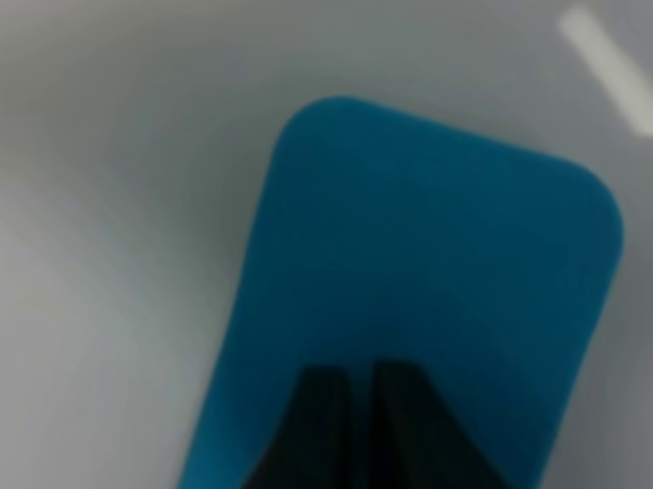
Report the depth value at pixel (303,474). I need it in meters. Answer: 0.088 meters
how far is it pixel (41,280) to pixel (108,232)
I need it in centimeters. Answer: 1.4 centimeters
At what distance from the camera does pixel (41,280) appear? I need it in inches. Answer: 5.6 inches
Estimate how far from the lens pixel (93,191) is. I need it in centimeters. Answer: 14.0 centimeters
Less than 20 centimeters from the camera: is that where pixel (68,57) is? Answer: yes
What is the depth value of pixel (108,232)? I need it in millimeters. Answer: 140 millimeters
